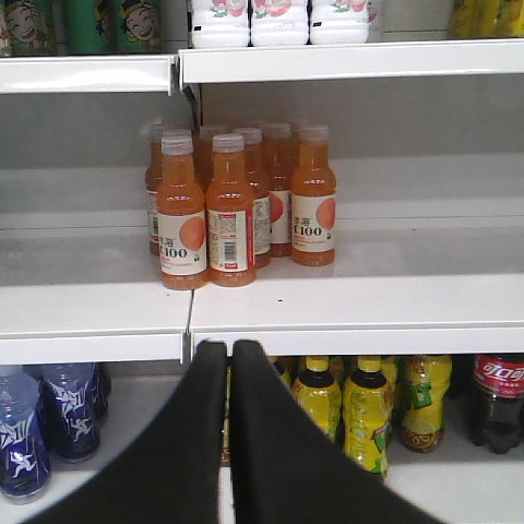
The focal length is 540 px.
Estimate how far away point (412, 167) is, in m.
0.899
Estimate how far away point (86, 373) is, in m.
0.828
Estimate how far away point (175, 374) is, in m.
1.046
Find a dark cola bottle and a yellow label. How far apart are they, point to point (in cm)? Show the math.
Dark cola bottle: at (500, 376), depth ≈ 77.9 cm
Yellow label: at (365, 414), depth ≈ 72.1 cm
Difference across the image ≈ 21.1 cm
Depth difference = 77.9 - 72.1 = 5.8 cm
Distance = √(difference across the image² + depth difference²) = √(21.1² + 5.8²) = 21.9 cm
